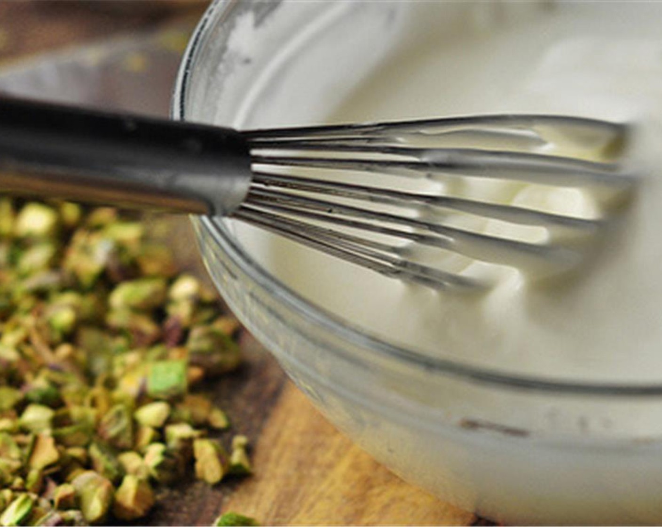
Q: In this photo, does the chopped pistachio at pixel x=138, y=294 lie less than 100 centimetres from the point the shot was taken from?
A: yes
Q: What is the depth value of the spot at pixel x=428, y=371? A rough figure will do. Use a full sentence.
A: By my estimate, the spot at pixel x=428, y=371 is 31 centimetres from the camera.
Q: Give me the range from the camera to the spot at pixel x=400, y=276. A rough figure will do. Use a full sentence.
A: Looking through the camera, the spot at pixel x=400, y=276 is about 35 centimetres away.
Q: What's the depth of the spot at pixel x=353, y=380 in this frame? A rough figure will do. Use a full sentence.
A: The camera's distance to the spot at pixel x=353, y=380 comes out to 32 centimetres.
